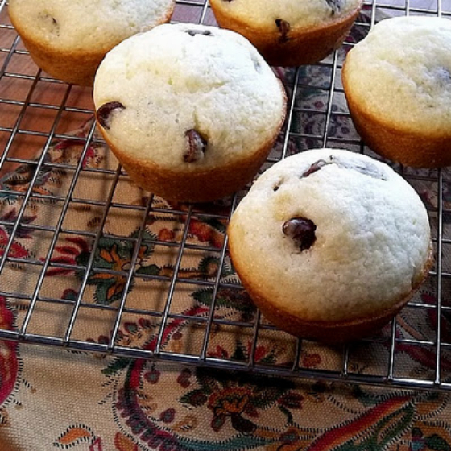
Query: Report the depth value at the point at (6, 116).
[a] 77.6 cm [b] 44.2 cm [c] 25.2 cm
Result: [b] 44.2 cm
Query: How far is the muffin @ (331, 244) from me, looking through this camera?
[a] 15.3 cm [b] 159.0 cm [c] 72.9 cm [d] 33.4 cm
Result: [d] 33.4 cm
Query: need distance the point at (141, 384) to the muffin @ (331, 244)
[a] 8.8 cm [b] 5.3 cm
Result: [a] 8.8 cm
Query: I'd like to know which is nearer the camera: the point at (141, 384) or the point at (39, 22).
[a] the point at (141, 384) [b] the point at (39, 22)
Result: [a] the point at (141, 384)
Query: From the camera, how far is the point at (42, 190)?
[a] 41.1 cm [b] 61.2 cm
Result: [a] 41.1 cm
